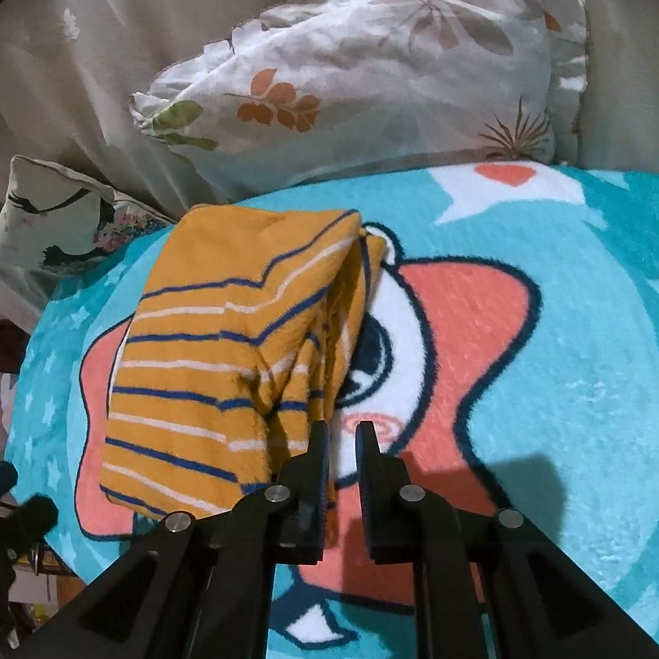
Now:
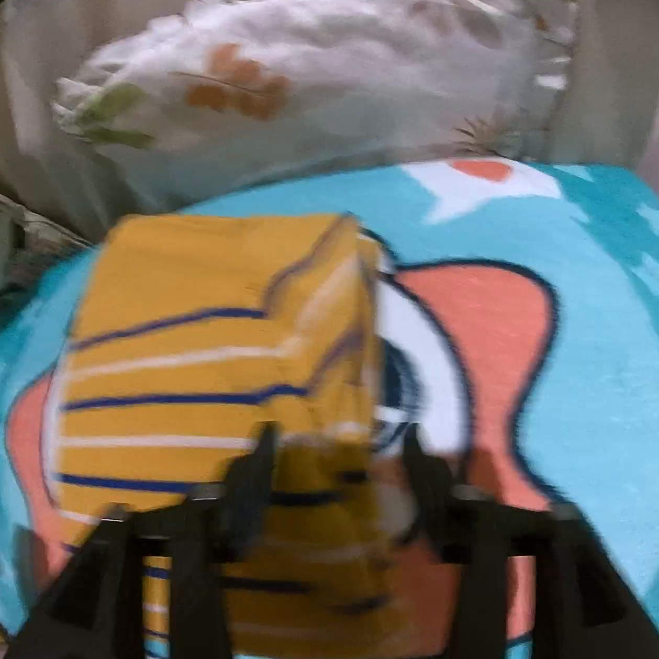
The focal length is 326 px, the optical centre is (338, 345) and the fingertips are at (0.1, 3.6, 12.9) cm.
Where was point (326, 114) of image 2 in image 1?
[355, 125]
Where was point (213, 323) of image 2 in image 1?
[219, 294]
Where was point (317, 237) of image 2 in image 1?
[321, 230]
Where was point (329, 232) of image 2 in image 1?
[330, 226]
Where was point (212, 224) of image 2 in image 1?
[251, 215]
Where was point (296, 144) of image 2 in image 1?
[334, 149]
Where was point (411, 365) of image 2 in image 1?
[391, 342]
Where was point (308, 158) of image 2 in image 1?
[347, 161]
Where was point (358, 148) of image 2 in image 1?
[390, 153]
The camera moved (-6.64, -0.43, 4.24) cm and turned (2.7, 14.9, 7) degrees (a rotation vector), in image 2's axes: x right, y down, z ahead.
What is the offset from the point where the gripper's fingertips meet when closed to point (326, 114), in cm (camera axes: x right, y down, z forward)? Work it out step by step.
Match in image 1: (355, 125)
Lens distortion: significant, but it mostly cancels in the depth
With the camera's turn undone = (355, 125) rotated by (-2.7, -14.9, -7) degrees = (244, 145)
Parallax in x = 244 - 326 = -82 px
Pixels from centre = 244 - 338 = -94 px
Depth = (focal length * move right - pixels from centre * move ahead) / parallax = (326 * (-6.64) - (-94) * 4.24) / (-82) = (-2164.64 - (-398.56)) / (-82) = -1766.08 / (-82) = 21.5 cm
Right of the camera ~ -1.0 cm
Down from the camera ~ -18.7 cm
From the fingertips = (right, down, depth) - fingertips = (-1.0, -18.7, 21.5) - (0.1, 3.6, 12.9) = (-1.1, -22.3, 8.6) cm
Would closing now pinch that exact spot? no
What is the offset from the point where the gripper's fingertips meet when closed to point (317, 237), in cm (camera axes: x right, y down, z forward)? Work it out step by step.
Match in image 1: (321, 230)
Lens distortion: small
With the camera's turn undone = (321, 230) rotated by (-2.7, -14.9, -7) degrees = (220, 250)
Parallax in x = 220 - 317 = -97 px
Pixels from centre = 220 - 338 = -118 px
Depth = (focal length * move right - pixels from centre * move ahead) / parallax = (326 * (-6.64) - (-118) * 4.24) / (-97) = (-2164.64 - (-500.32)) / (-97) = -1664.32 / (-97) = 17.2 cm
Right of the camera ~ -1.1 cm
Down from the camera ~ -5.9 cm
From the fingertips = (right, down, depth) - fingertips = (-1.1, -5.9, 17.2) - (0.1, 3.6, 12.9) = (-1.2, -9.5, 4.3) cm
Would closing now pinch that exact spot? no
